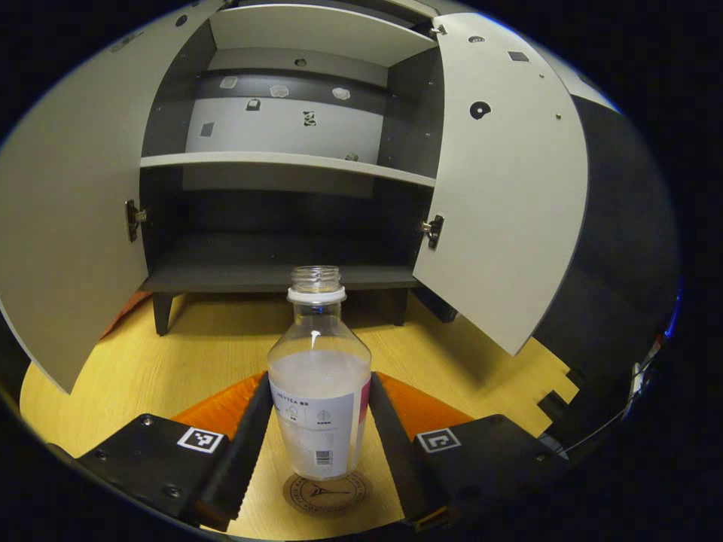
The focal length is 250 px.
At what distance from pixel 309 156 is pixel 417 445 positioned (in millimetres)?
328

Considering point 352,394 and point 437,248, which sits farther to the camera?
point 437,248

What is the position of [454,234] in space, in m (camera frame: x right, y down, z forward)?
(0.132, -0.057, 0.318)

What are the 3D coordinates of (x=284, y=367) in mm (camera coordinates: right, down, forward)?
(-36, 55, 105)

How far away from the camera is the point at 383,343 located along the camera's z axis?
0.381 metres

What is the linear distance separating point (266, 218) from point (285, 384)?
45.0cm

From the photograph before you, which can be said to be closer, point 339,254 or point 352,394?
point 352,394

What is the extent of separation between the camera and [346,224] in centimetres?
55.3

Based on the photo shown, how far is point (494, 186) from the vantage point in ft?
0.831

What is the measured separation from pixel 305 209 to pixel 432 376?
0.444 meters

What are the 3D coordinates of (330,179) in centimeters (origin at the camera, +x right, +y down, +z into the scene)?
(-6.1, -23.1, 49.6)

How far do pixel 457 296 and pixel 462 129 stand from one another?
28.6 centimetres

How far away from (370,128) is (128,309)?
0.719 m

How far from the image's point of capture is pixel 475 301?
28.1 cm

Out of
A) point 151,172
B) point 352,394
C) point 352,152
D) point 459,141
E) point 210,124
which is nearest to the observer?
point 352,394

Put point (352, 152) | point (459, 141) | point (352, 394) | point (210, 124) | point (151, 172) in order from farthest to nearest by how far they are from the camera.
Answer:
1. point (352, 152)
2. point (210, 124)
3. point (459, 141)
4. point (151, 172)
5. point (352, 394)

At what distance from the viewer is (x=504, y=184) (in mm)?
240

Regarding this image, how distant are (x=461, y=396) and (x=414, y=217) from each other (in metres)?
0.341

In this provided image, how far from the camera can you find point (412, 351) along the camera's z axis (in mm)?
375

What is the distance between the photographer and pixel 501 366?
1.197 ft

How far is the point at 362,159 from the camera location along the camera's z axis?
0.573m

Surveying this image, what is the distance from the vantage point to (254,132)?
1.453ft
